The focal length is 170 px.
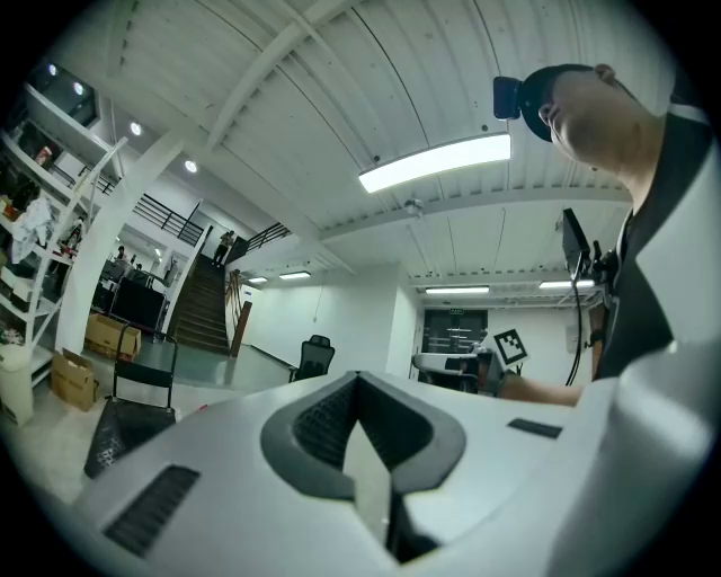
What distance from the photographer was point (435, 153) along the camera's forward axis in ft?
3.203

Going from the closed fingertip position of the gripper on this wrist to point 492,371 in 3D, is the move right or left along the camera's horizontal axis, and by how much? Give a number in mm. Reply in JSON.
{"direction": "right", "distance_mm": 195}

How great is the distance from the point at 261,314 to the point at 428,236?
5579mm

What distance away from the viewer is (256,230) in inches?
292.36

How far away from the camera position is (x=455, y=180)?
149.8cm

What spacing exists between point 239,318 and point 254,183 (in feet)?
9.495

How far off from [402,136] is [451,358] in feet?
5.871

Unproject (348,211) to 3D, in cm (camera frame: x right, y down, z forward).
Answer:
(-13.5, -109.3, 229.9)

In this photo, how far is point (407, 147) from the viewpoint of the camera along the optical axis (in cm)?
130.0

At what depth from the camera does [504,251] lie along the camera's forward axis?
7.483ft

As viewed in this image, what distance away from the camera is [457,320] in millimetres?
4658

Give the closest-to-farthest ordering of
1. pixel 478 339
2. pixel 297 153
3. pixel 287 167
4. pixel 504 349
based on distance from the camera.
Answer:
pixel 504 349 < pixel 297 153 < pixel 287 167 < pixel 478 339

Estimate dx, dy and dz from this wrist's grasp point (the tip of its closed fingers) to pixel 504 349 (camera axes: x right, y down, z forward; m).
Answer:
(0.220, 0.044, 0.099)

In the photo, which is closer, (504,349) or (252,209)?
(504,349)

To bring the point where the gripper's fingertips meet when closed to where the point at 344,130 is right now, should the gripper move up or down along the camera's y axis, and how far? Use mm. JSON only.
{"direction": "up", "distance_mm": 1516}

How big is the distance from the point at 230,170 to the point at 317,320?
3301 mm

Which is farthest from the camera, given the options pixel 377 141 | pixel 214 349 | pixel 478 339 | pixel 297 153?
pixel 478 339

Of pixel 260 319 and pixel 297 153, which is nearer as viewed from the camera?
pixel 297 153

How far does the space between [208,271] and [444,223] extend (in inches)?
288.35

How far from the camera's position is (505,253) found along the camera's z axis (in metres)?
2.298

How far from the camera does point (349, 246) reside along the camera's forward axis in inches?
124.24

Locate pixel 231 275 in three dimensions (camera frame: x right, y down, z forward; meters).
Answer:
(-4.415, -0.434, 5.142)

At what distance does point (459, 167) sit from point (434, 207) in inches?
30.78

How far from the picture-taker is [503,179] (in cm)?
127.7

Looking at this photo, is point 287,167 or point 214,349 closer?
point 287,167

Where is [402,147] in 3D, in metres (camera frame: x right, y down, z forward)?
(0.420, -1.331, 1.310)

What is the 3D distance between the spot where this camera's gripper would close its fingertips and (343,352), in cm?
334.1
